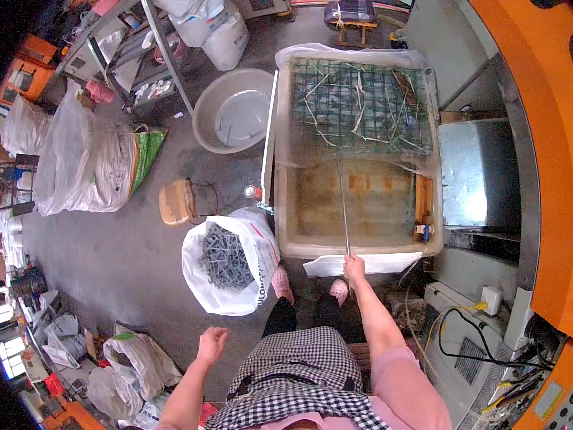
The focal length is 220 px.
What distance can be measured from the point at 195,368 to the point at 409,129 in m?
1.24

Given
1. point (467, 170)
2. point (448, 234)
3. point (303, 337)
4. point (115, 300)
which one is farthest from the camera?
point (115, 300)

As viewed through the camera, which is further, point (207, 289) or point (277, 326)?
point (277, 326)

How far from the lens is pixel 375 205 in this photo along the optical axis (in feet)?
3.51

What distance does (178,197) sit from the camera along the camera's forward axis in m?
1.04

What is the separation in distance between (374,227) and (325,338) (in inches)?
25.30

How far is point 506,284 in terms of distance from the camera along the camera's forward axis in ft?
1.35

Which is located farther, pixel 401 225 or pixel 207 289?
pixel 401 225

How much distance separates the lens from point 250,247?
2.366 ft

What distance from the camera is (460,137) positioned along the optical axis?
0.75 m

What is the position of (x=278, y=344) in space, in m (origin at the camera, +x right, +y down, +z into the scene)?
(-0.035, 0.426, 0.639)

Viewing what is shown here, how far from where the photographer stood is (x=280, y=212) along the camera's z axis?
98.8cm

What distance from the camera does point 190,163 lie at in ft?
4.30

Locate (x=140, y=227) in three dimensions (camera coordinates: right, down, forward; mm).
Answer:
(-1096, 82, 1383)

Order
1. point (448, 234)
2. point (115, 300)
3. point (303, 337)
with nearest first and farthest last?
point (303, 337)
point (448, 234)
point (115, 300)

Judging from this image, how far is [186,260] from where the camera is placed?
77.0 centimetres

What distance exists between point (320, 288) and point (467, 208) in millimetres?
861

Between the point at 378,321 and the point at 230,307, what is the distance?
20.25 inches

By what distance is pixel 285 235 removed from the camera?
978mm

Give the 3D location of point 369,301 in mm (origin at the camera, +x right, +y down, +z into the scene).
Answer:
(198, 210, 478)

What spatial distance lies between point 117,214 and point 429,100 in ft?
7.54

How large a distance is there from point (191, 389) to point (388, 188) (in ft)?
3.78
